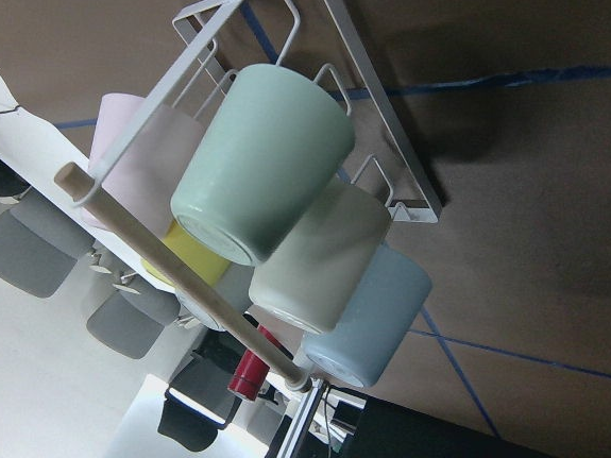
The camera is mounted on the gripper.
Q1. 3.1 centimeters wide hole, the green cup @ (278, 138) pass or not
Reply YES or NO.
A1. NO

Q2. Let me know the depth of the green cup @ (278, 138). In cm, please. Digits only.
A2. 23.3

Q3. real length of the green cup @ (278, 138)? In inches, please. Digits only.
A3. 3.8

